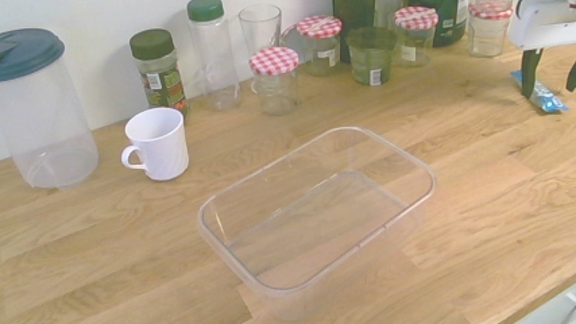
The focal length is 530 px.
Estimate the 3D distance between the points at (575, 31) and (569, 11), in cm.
4.0
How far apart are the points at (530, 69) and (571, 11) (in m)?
0.10
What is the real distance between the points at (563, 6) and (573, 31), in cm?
5.5
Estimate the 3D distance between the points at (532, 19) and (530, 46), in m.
0.05
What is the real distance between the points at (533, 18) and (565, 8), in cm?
5.3
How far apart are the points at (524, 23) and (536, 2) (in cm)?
3.4
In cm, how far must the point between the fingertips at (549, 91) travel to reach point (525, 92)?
4.9
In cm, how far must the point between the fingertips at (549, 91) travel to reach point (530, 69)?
8.0
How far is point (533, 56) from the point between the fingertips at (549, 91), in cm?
9.9
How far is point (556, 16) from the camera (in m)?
0.80
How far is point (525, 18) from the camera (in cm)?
78.1
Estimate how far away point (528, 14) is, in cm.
77.7
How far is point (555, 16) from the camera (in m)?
0.79
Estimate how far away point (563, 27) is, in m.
0.81
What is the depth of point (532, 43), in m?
0.81
